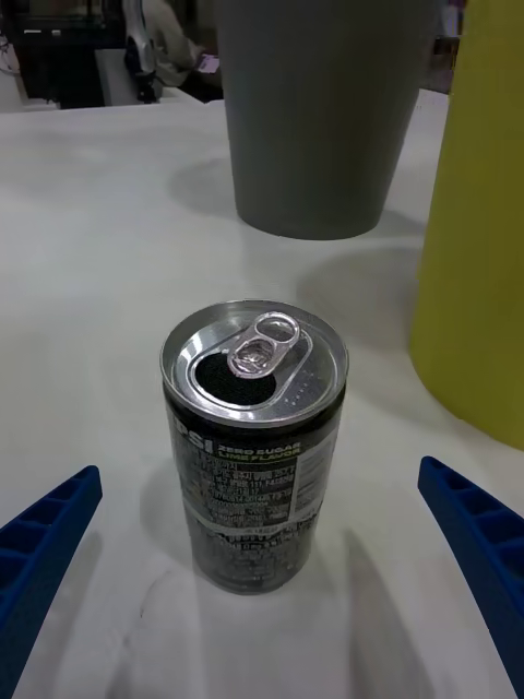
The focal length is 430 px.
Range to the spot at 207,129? 28.8 in
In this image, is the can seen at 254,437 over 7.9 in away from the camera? no
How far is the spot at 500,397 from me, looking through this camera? 8.6 in
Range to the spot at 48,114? 30.8 in
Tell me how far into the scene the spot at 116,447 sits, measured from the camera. 8.6 in
